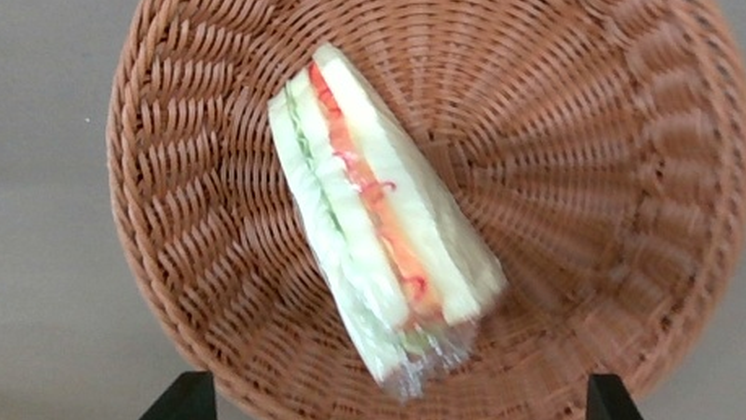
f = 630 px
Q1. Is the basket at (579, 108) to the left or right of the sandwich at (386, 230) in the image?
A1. right

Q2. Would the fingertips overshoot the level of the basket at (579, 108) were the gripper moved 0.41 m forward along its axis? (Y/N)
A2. Y

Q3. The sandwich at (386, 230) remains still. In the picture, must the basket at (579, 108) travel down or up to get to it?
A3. down

